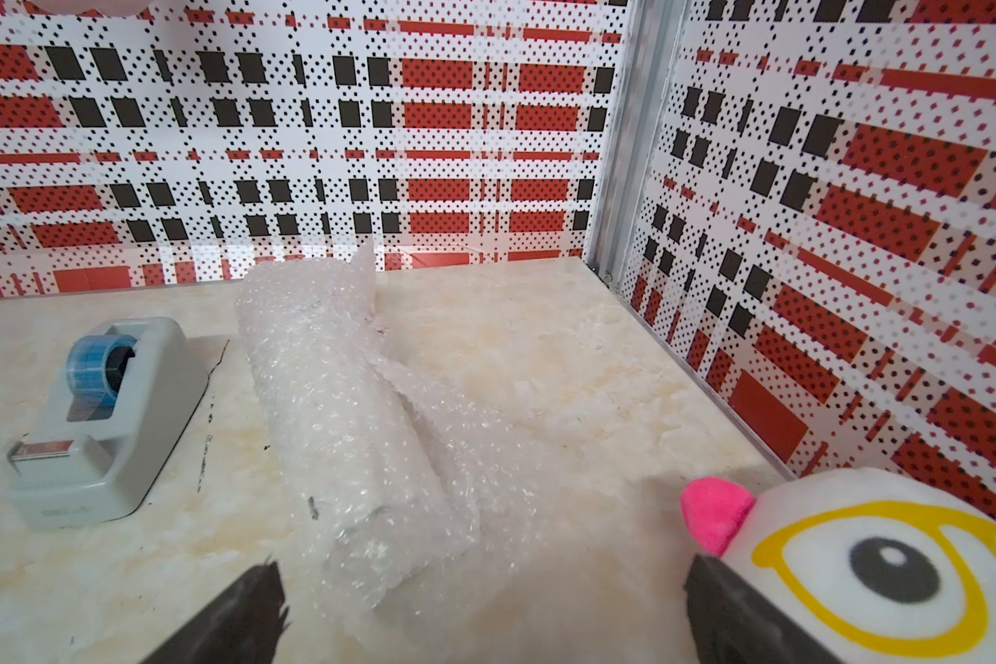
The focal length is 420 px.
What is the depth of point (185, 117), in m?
0.389
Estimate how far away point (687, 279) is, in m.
0.414
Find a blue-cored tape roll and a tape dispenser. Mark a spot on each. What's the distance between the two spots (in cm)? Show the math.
Blue-cored tape roll: at (96, 358), depth ≈ 23.7 cm
Tape dispenser: at (130, 387), depth ≈ 24.3 cm
Difference across the image ≈ 2.1 cm
Depth difference = 24.3 - 23.7 = 0.6 cm
Total distance = √(difference across the image² + depth difference²) = √(2.1² + 0.6²) = 2.2 cm
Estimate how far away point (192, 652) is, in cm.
6.9
